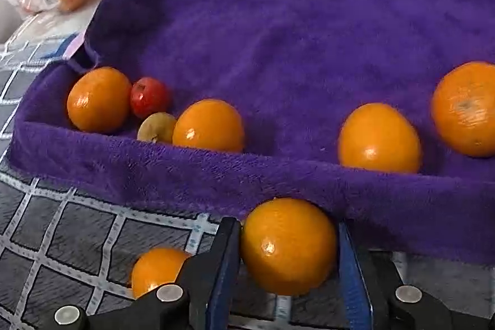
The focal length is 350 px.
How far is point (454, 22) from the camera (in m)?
0.208
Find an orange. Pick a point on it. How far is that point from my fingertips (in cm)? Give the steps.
Where the fingertips would meet: pixel (291, 236), depth ≈ 12.9 cm
Orange: pixel (287, 235), depth ≈ 10.5 cm
Forward = object depth − fingertip depth = 10.5 − 12.9 = -2.4 cm
Right of the fingertips ≈ -0.2 cm
Down from the fingertips ≈ -0.7 cm
Straight-line distance = √(forward² + right² + down²) = √((-2.4)² + (-0.2)² + (-0.7)²) = 2.5 cm
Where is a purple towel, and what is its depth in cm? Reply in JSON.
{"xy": [299, 36], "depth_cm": 21.5}
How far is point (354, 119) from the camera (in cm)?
13.6
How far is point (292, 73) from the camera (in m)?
0.193
